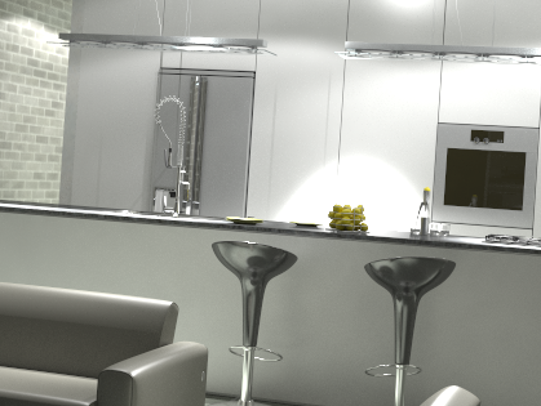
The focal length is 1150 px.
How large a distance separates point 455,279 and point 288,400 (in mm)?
1158

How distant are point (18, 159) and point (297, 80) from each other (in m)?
2.75

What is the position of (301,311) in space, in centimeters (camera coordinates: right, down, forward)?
(17, 60, 640)

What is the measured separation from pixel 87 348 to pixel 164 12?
431cm

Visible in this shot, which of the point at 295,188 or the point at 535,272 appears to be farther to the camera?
the point at 295,188

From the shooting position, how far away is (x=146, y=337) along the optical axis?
4.82m

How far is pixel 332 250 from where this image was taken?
635 centimetres

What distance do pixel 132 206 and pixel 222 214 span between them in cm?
74

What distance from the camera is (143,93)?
8.70 m

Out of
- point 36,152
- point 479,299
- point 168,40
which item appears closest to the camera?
point 479,299

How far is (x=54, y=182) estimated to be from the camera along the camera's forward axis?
9626 millimetres

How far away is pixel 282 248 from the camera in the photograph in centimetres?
643

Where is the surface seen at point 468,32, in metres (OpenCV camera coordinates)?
(1.39, -1.20, 8.01)

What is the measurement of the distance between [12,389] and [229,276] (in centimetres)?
237

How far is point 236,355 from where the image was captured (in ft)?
20.5

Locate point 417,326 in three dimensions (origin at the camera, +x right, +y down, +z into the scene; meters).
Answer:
(0.80, 0.67, 6.22)

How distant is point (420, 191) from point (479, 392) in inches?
89.4

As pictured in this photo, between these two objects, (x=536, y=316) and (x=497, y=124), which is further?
(x=497, y=124)

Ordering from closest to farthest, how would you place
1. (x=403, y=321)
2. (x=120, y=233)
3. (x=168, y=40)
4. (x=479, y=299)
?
(x=403, y=321) < (x=479, y=299) < (x=120, y=233) < (x=168, y=40)

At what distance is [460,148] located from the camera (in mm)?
8029

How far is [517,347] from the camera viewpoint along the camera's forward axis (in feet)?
19.9

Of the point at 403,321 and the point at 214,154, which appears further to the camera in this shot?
the point at 214,154

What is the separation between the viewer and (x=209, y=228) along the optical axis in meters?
6.56
